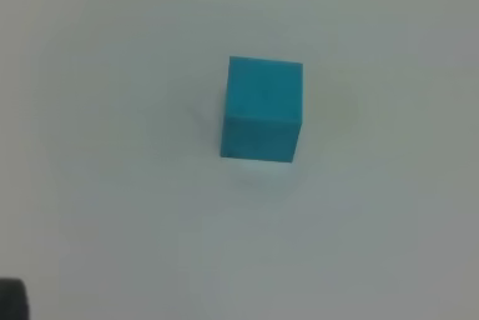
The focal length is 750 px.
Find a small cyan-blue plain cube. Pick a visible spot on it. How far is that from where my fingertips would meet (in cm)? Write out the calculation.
Where the fingertips would meet: pixel (285, 303), depth ≈ 12.4 cm
Small cyan-blue plain cube: pixel (262, 125), depth ≈ 36.5 cm
Forward = object depth − fingertip depth = 36.5 − 12.4 = 24.1 cm
Right of the fingertips ≈ -0.5 cm
Down from the fingertips ≈ -2.7 cm
Total distance = √(forward² + right² + down²) = √(24.1² + (-0.5)² + (-2.7)²) = 24.3 cm
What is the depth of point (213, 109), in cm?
41.0
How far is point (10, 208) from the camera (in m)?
0.361
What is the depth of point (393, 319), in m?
0.355
